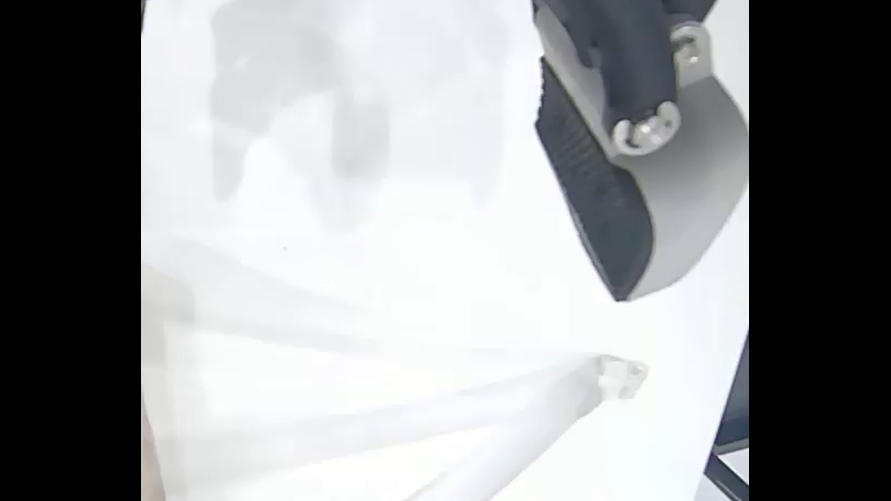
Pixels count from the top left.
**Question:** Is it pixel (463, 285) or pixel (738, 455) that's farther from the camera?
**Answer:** pixel (738, 455)

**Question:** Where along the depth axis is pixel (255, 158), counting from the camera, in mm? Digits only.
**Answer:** 216

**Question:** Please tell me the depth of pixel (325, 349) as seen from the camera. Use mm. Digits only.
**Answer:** 254

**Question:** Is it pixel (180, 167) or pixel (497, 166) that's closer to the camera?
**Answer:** pixel (180, 167)

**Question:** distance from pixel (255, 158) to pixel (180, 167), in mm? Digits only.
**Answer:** 31

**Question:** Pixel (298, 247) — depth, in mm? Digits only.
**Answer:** 234

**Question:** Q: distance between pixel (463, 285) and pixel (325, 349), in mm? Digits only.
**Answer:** 75

